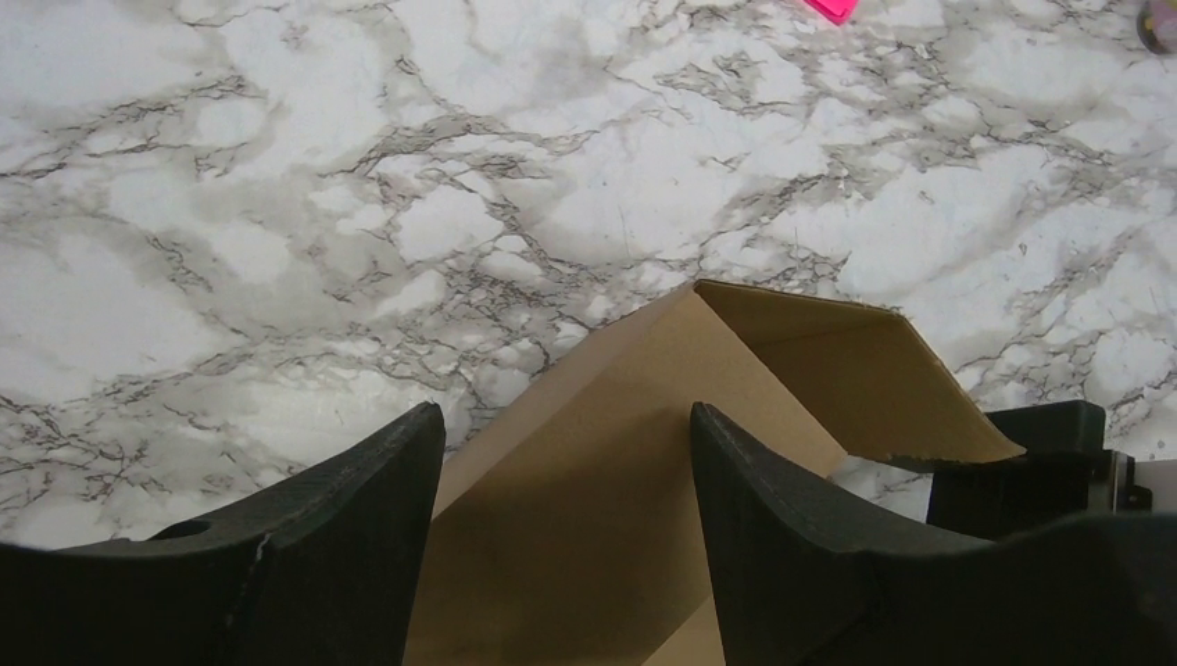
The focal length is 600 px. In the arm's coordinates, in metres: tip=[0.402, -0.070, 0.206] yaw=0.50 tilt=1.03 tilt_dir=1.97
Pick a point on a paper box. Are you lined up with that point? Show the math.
Paper box: at (565, 582)
Going straight down, the gripper lands at: (564, 416)
Gap right in the picture ~ 0.000 m
Gap up in the picture ~ -0.039 m
Picture right, in the arm's axes = (cos(yaw), sin(yaw)) = (cos(0.50), sin(0.50)) = (0.878, 0.479)
Picture up, in the arm's axes = (-sin(yaw), cos(yaw)) = (-0.479, 0.878)
Move = gap right * picture right + gap up * picture up = 0.000 * (0.878, 0.479) + (-0.039) * (-0.479, 0.878) = (0.019, -0.034) m
New position = tip + move = (0.402, -0.070) + (0.019, -0.034) = (0.421, -0.104) m
Length of the move = sqrt(0.019**2 + (-0.034)**2) = 0.039 m
Lined up (within 0.02 m)? 0.039 >= 0.02, so no
